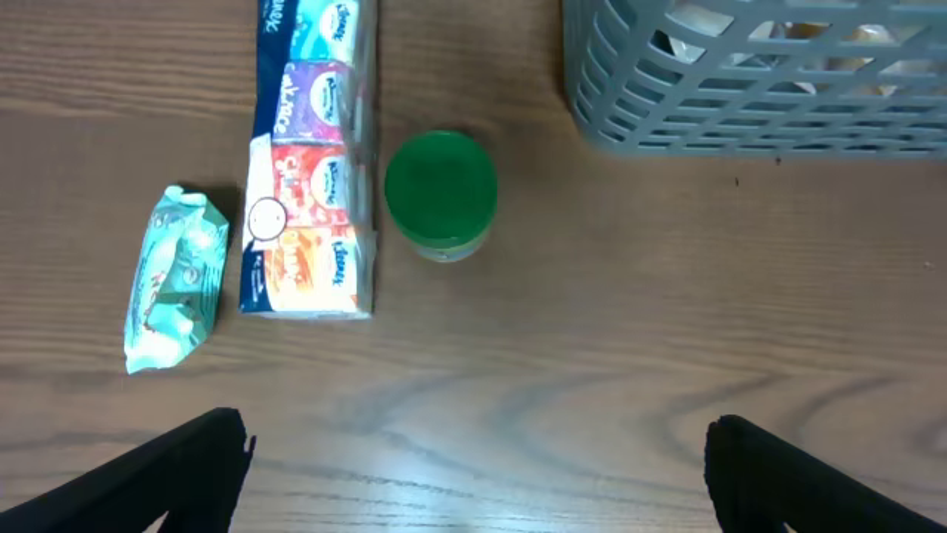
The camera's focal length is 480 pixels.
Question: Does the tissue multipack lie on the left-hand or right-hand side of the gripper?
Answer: left

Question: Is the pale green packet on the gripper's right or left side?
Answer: left

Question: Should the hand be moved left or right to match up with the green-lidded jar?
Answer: left

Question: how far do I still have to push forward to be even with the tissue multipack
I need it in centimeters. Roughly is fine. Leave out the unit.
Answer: 23

